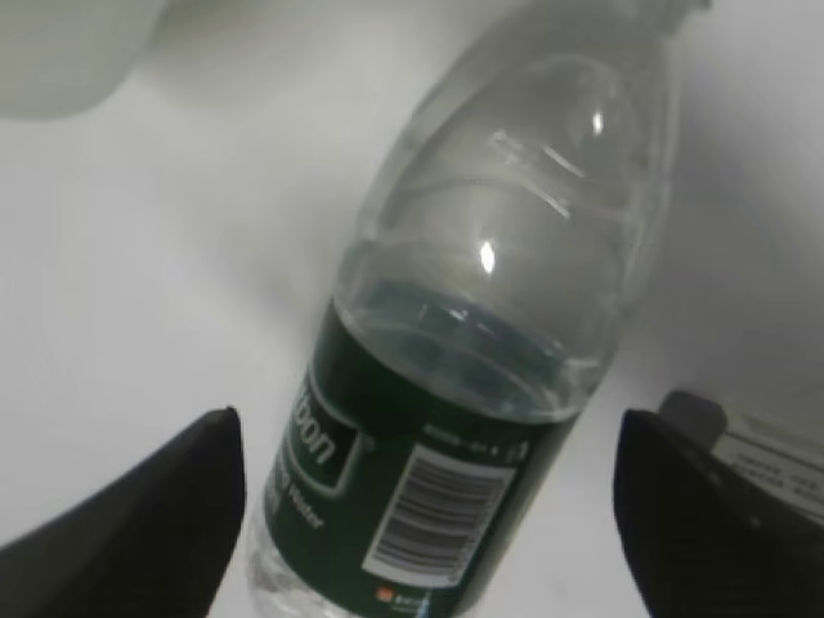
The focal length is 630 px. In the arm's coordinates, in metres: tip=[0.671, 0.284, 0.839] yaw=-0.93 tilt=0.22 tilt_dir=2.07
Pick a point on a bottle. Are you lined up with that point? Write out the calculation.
Bottle: at (556, 173)
Where the gripper would land: (424, 453)
Offset right in the picture ≈ 0.020 m
Offset up in the picture ≈ 0.045 m
Picture right, in the arm's axes = (cos(yaw), sin(yaw)) = (cos(-0.93), sin(-0.93)) = (0.598, -0.802)
Picture up, in the arm's axes = (-sin(yaw), cos(yaw)) = (0.802, 0.598)
Move = offset right · picture right + offset up · picture up = 0.020 · (0.598, -0.802) + 0.045 · (0.802, 0.598) = (0.048, 0.011) m
New position = tip + move = (0.671, 0.284) + (0.048, 0.011) = (0.719, 0.295) m
Distance to move = √(0.048² + 0.011²) = 0.049 m
Lined up (within 0.02 m)? 0.049 ≥ 0.02, so no
